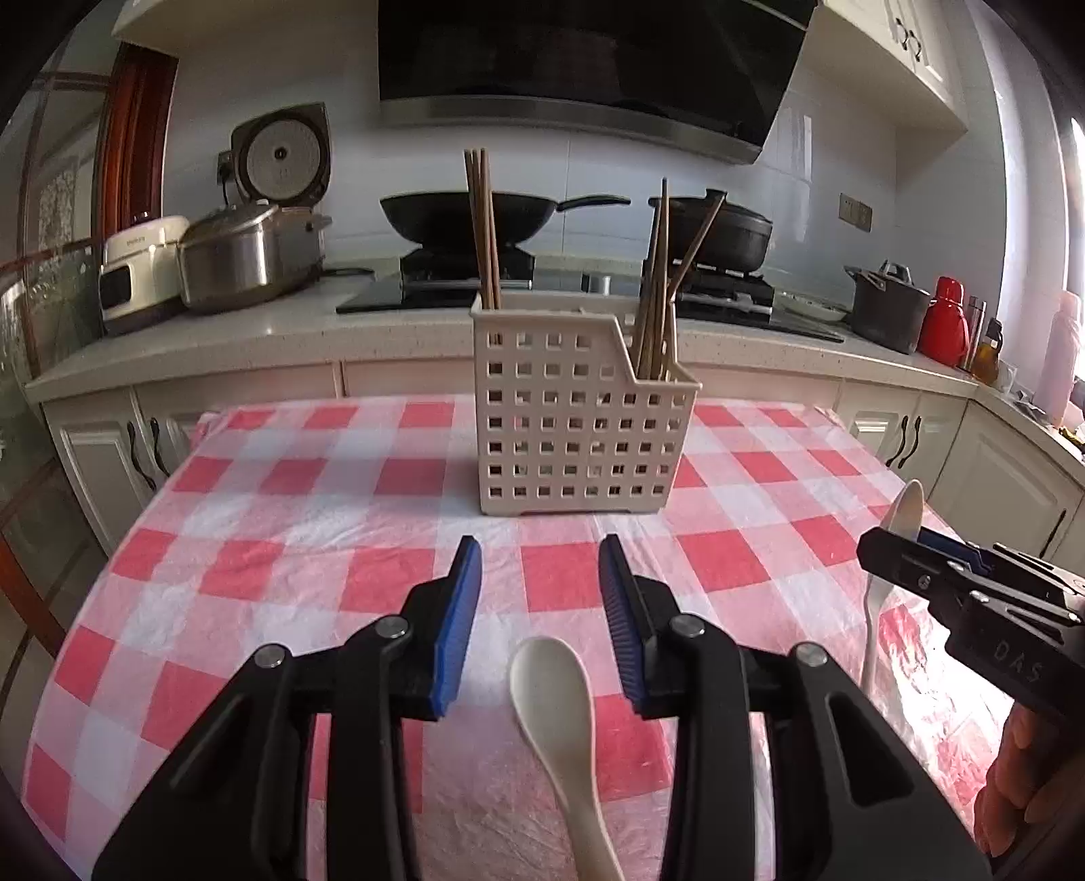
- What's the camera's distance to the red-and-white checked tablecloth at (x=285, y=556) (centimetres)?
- roughly 24.2 cm
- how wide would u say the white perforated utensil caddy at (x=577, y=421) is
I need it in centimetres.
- roughly 14.1 cm
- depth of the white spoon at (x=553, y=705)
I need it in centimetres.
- roughly 16.7 cm
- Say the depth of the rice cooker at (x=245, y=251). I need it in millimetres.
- roughly 516 mm
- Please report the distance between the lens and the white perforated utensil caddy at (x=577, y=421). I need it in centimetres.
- roughly 26.9 cm
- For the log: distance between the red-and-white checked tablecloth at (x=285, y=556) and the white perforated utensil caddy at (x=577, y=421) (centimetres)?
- roughly 22.1 cm
